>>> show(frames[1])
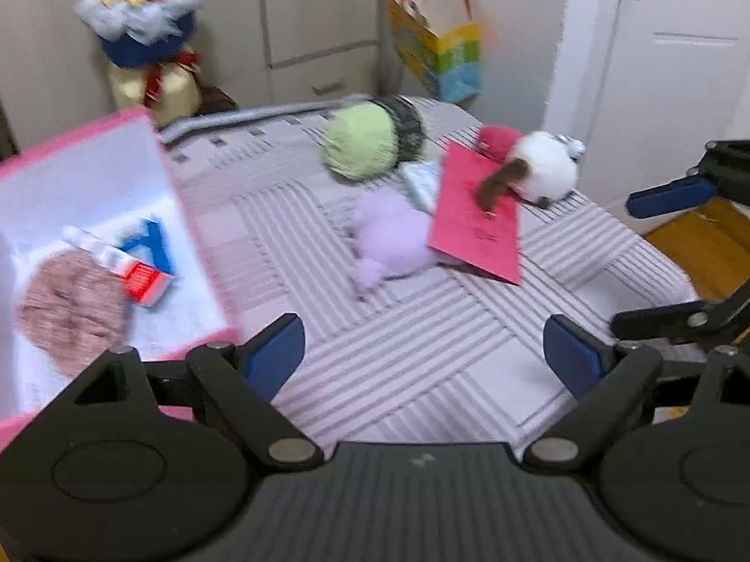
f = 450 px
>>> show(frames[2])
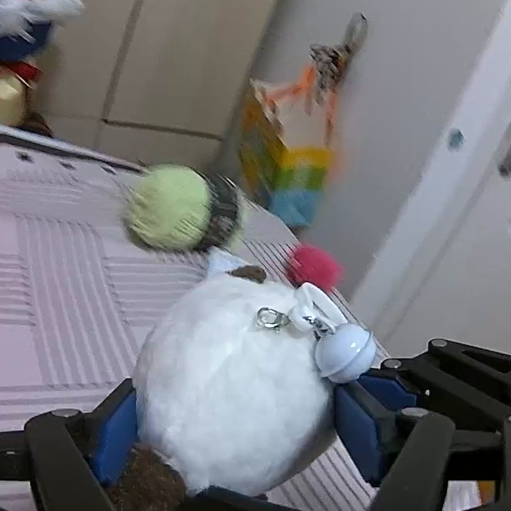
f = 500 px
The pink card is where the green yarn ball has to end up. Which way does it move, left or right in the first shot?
right
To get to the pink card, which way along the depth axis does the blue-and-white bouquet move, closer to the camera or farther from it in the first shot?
closer
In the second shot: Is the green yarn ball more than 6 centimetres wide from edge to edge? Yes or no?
yes
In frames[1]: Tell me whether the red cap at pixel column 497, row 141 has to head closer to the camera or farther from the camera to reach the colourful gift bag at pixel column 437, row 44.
farther
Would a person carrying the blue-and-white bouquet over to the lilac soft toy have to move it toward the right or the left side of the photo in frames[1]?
right
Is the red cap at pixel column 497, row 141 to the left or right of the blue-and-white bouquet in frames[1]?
right
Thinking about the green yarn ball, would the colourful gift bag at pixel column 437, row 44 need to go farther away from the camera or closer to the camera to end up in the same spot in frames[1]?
closer
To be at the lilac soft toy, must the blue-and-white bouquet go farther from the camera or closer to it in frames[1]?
closer
